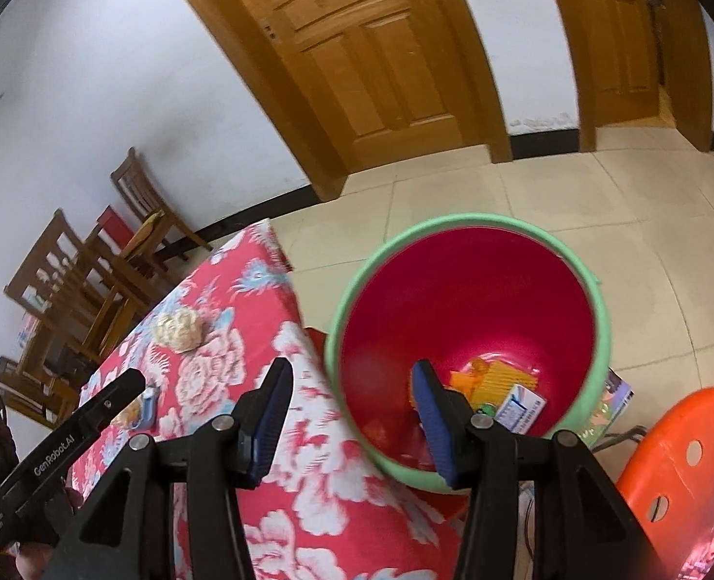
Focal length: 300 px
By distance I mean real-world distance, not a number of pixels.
Q1. Length of the straight line joining the point at (115,292) and the point at (551,110)?
A1. about 2016 millimetres

Q2. The point at (98,276) and the point at (493,218): which of them is farther from the lens?
A2. the point at (98,276)

Q3. please estimate depth for the point at (115,292)
A3. about 998 millimetres

Q4. Which is the far one, the point at (527,86) or the point at (189,406)?
A4. the point at (527,86)

Q5. Along the viewing direction, how far away is the point at (279,307)?
A5. about 292 millimetres

Q6. distance from the point at (98,276) to the point at (279,307)?
A6. about 1298 millimetres

Q7. Work out how far the point at (551,110) is from the camera's viewpoint.
A7. about 874 millimetres

